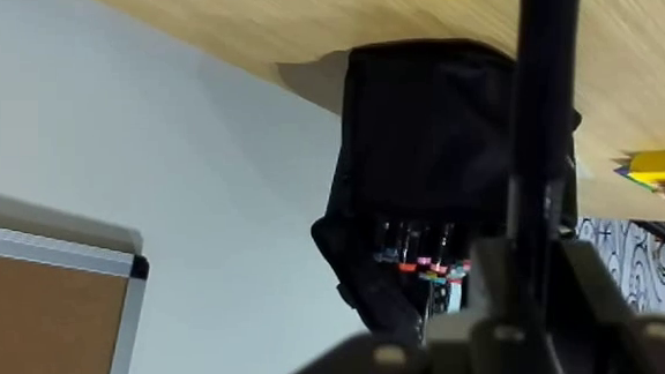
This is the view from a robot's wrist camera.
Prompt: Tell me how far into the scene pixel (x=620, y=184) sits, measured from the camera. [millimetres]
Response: Around 941 mm.

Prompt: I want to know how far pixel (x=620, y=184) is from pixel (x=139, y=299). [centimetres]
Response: I get 54.7 cm.

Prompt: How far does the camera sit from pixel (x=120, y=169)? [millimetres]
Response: 685 mm from the camera.

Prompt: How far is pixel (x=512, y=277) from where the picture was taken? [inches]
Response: Approximately 5.8 in.

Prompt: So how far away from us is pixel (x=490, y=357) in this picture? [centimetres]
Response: It's roughly 12.0 cm from the lens.

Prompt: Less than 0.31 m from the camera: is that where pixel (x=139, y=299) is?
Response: No

